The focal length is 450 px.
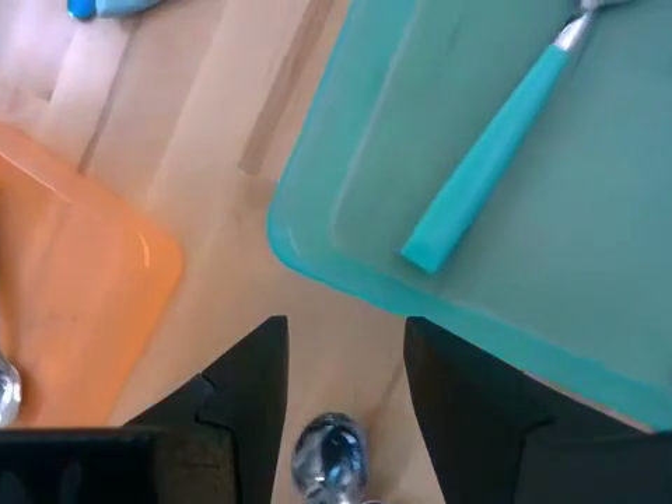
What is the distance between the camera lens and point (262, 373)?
2.94 inches

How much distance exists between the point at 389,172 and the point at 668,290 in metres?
0.129

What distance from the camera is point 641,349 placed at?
0.200 metres

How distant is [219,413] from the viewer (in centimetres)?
6.0

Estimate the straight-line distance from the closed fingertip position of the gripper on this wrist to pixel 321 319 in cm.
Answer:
11.9

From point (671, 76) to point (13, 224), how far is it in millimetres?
351

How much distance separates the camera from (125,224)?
249 mm

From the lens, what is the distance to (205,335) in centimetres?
24.0

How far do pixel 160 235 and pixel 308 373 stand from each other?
0.360 ft

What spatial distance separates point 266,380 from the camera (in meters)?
0.076

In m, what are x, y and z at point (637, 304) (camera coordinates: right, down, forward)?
(0.129, 0.022, 0.201)

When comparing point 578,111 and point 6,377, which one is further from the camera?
point 6,377

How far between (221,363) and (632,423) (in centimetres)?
19.7

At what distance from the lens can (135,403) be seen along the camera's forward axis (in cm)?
24.8

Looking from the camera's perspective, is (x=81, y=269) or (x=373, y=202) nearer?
(x=373, y=202)

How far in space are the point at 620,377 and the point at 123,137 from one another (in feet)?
0.906

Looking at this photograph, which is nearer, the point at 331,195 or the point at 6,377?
the point at 331,195

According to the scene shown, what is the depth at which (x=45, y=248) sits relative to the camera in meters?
0.260

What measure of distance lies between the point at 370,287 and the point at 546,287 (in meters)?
0.078

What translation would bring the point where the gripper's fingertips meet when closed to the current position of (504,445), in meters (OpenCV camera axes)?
(0.021, 0.007, -0.046)

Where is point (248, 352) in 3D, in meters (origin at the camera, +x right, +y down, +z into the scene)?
(-0.016, 0.019, 0.083)

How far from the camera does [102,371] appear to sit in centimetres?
24.8

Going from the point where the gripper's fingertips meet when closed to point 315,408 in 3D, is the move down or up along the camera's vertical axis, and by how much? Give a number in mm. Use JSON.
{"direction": "down", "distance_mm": 59}

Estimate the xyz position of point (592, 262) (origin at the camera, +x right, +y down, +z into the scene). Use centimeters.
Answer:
(11.2, 0.5, 20.5)

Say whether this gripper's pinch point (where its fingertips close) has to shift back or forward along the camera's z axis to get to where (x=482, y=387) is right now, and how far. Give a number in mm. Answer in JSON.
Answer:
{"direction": "back", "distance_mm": 38}
